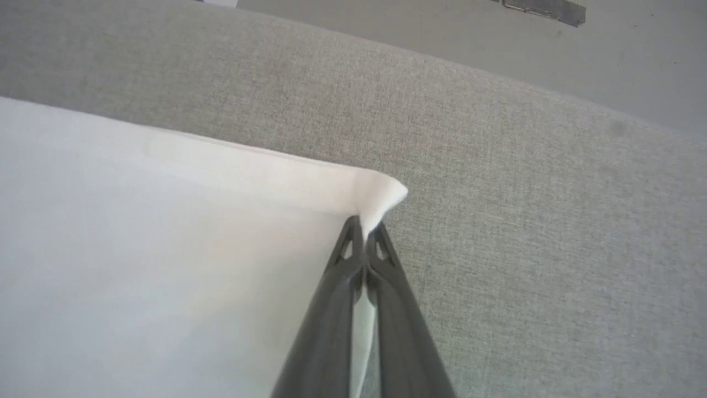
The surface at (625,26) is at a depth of 50.5 cm.
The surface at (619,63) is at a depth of 50.0 cm.
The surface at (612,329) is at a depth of 11.5 cm.
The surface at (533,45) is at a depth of 49.7 cm.
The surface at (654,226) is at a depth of 12.6 cm.
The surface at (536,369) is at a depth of 11.0 cm.
